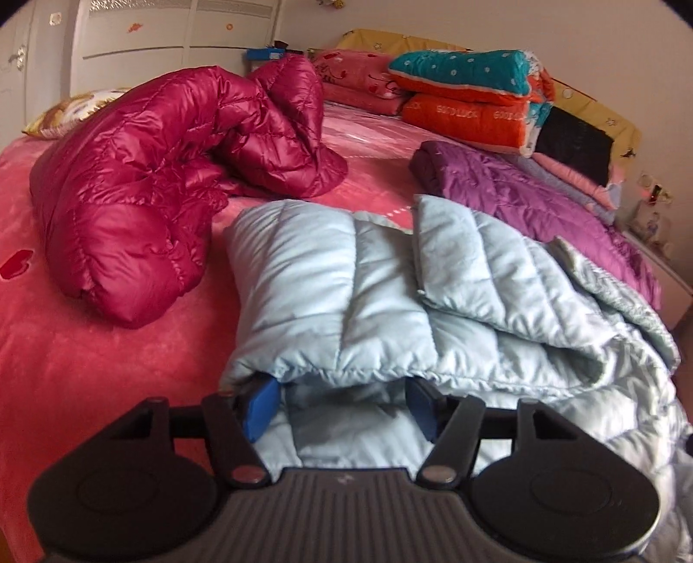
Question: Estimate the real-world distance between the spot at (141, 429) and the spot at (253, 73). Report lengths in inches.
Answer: 14.9

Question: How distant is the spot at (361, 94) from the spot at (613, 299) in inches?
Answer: 57.7

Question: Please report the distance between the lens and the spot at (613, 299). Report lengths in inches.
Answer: 10.8

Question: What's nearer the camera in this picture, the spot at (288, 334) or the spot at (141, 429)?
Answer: spot at (141, 429)

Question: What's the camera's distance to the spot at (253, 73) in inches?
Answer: 11.6

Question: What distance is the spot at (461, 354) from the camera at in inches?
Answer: 5.6

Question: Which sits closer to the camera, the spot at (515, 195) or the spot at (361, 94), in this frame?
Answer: spot at (515, 195)

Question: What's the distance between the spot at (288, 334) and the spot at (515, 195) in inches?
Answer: 17.1

